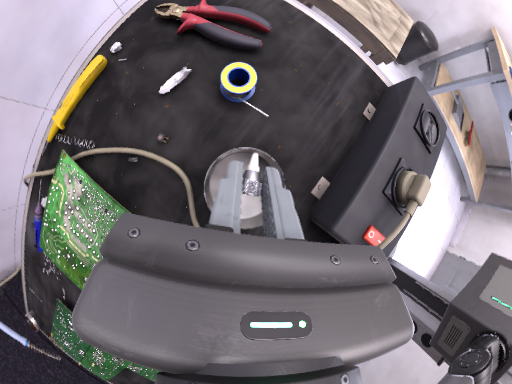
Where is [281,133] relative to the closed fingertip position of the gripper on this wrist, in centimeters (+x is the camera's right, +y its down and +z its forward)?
(3.2, -5.2, 5.7)

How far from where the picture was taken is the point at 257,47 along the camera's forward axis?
0.18 metres

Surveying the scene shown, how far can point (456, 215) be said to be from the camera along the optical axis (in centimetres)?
131.4

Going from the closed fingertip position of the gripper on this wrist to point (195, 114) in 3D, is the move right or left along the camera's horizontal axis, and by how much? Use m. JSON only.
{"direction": "left", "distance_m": 0.063}

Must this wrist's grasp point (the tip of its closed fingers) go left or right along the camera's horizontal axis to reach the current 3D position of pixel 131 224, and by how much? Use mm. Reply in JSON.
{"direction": "left", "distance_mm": 40}

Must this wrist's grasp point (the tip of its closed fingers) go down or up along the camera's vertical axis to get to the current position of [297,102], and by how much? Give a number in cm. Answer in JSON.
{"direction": "up", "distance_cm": 9.1}

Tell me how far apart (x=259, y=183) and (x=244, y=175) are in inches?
0.50

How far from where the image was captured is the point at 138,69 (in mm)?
176

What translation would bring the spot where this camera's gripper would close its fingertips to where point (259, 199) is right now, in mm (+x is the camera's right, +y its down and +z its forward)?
(7, 21, 63)

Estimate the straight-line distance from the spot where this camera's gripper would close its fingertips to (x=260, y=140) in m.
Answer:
0.07

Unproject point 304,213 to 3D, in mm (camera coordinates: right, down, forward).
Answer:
(57, 25, 226)

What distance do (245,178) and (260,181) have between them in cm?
1.2

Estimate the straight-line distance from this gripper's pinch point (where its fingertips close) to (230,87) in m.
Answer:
0.09

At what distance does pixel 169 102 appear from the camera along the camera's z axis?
189 millimetres

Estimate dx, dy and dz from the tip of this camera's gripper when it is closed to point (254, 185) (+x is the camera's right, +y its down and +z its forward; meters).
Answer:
(0.002, 0.008, -0.008)

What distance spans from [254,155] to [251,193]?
0.03 metres

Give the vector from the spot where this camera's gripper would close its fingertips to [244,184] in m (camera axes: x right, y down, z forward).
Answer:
(-0.005, 0.008, -0.008)

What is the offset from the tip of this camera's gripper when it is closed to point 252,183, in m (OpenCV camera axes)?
(0.001, 0.007, -0.009)

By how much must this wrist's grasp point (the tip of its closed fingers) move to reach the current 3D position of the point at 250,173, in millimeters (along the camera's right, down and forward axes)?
(-1, -1, -7)

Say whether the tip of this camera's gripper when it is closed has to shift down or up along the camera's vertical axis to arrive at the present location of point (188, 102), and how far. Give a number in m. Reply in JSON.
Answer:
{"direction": "up", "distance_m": 0.086}
